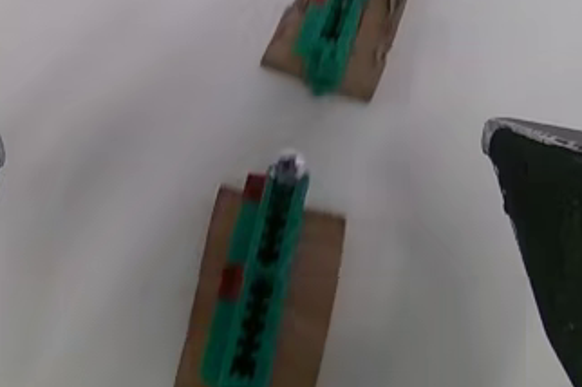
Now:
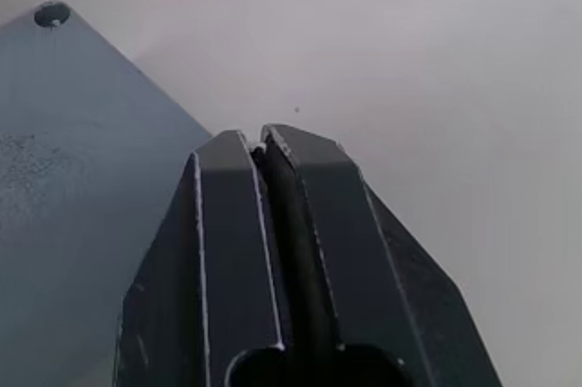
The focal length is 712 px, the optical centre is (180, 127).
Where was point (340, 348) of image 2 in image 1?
on the gripper
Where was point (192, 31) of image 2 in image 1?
out of view
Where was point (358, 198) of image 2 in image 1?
on the gripper
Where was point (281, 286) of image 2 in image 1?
on the gripper
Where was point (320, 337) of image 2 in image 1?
on the gripper
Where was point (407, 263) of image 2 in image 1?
on the gripper
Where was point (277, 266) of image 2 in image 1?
on the gripper
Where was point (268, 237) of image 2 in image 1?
on the gripper
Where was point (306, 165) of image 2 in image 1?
on the gripper
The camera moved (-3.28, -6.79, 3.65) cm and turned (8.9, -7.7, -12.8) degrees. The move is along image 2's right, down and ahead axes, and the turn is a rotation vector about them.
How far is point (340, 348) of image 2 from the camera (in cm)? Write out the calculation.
In image 1: it moves with the camera, so can't triangulate
Depth ≈ 6.0 cm
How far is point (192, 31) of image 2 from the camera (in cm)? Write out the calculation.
In image 1: out of view, so can't triangulate
Depth ≈ 22.1 cm
